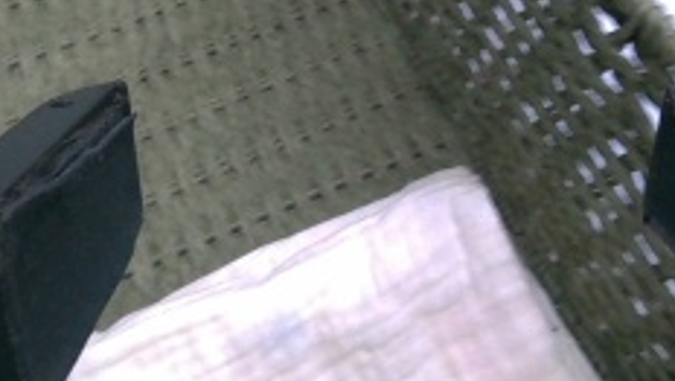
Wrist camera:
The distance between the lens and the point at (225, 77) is 25.4 cm.
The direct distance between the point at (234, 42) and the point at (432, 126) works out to 8.9 cm.
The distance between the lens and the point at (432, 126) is 24.9 cm.
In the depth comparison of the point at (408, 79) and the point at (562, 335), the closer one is the point at (562, 335).
